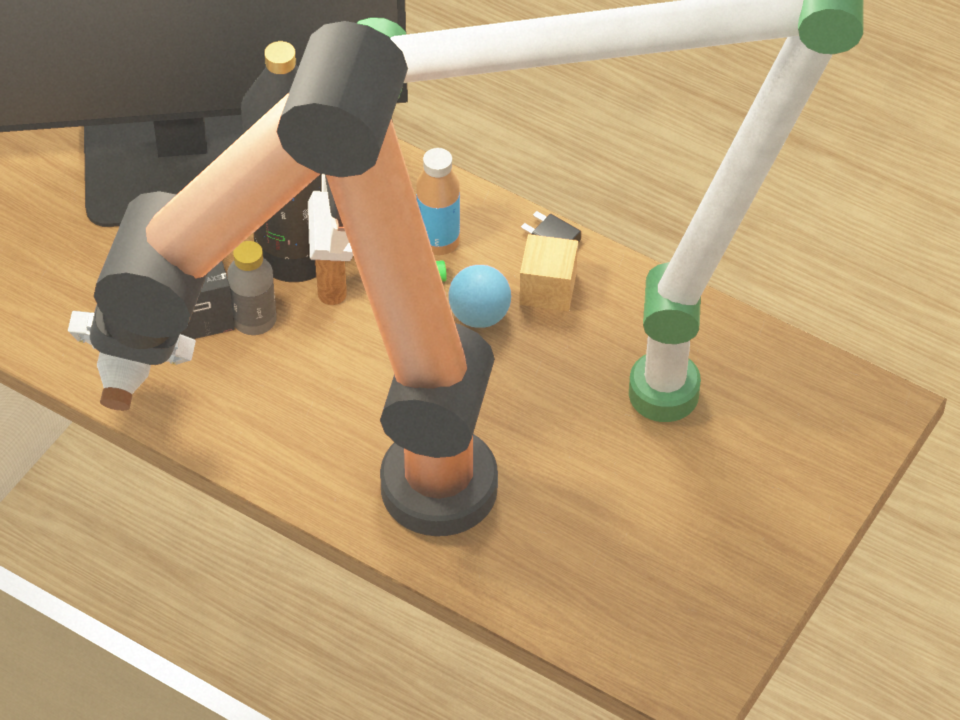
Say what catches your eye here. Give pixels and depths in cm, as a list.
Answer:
- bottle (252, 290): 281.4 cm
- block (548, 272): 285.8 cm

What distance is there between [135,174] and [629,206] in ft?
3.789

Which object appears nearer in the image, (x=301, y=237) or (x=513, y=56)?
(x=513, y=56)

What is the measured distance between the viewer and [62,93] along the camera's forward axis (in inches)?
114.35

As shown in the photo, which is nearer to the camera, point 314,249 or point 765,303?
point 314,249

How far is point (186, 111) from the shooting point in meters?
2.947

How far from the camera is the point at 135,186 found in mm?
2988

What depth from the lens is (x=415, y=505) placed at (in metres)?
2.698

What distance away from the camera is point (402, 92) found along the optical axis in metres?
2.959

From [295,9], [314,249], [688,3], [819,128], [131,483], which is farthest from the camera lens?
[819,128]

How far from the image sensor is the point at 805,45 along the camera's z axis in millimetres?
2356

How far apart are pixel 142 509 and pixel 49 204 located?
0.763 meters

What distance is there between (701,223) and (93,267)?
72.3 cm

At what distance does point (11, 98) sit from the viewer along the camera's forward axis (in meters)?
2.902

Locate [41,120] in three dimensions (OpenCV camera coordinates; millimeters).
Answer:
(-478, -261, 2934)

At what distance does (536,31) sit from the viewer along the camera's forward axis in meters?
2.423

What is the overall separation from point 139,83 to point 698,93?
1.410 m

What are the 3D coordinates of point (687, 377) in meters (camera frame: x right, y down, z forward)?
(0.216, 0.018, 2.797)
